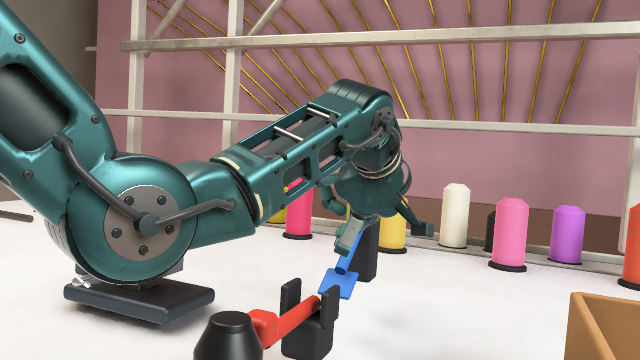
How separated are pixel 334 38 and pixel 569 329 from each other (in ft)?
5.73

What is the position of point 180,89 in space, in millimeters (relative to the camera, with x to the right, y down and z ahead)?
(-903, -586, 2946)

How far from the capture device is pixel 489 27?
1.82 metres

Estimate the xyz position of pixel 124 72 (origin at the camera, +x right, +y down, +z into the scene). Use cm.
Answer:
(-134.2, -73.8, 312.3)

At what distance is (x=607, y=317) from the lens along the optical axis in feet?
1.83

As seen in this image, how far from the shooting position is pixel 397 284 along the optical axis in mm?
1119

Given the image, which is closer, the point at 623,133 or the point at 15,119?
the point at 15,119

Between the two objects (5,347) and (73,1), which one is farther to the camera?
(73,1)

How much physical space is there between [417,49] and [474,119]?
468mm

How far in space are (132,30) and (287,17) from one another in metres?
0.88

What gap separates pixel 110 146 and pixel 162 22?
2525mm

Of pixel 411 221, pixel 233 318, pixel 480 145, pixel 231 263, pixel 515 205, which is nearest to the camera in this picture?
pixel 233 318

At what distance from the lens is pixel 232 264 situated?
3.955ft

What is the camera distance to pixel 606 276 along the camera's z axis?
4.405ft

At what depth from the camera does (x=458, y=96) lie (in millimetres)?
2288

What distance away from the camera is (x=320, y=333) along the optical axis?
0.60 meters

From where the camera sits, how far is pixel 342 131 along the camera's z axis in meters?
0.44

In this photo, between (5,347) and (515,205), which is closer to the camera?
(5,347)

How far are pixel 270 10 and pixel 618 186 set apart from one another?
1.83m

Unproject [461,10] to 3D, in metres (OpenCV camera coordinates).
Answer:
(0.705, -0.845, 2.268)

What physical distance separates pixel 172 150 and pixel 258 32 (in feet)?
3.54

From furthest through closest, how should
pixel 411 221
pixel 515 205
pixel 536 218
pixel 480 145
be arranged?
pixel 536 218 → pixel 480 145 → pixel 515 205 → pixel 411 221

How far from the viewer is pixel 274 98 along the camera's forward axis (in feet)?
8.81
